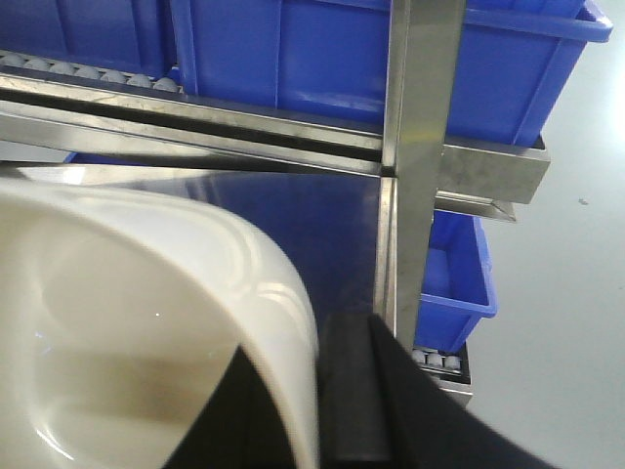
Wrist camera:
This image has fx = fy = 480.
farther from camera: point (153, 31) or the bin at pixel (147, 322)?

point (153, 31)

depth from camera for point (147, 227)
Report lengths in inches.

4.0 inches

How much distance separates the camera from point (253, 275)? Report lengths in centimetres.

10.8 centimetres

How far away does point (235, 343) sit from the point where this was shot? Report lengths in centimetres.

15.8 centimetres

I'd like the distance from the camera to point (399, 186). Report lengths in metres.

0.537 metres

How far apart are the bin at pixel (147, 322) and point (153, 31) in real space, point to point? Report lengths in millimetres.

544 millimetres

